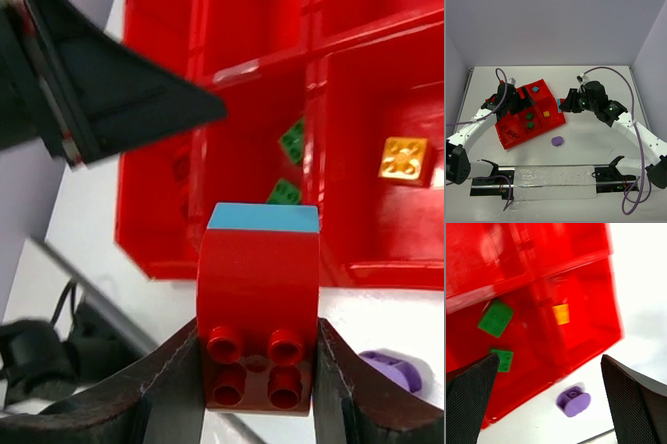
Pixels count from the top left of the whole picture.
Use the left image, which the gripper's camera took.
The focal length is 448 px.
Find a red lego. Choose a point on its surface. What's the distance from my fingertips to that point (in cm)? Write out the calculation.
Where the fingertips would meet: at (260, 326), depth ~ 14.9 cm
Red lego: at (256, 307), depth ~ 11.9 cm
Forward = object depth - fingertip depth = 11.9 - 14.9 = -3.0 cm
Right of the fingertips ~ 0.0 cm
Down from the fingertips ~ -0.9 cm
Total distance = sqrt(forward**2 + right**2 + down**2) = sqrt((-3.0)**2 + 0.0**2 + (-0.9)**2) = 3.1 cm
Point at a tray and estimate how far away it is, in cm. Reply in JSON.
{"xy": [404, 245], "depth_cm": 36.3}
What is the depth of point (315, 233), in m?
0.127
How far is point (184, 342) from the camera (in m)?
0.117
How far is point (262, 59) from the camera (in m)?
0.352
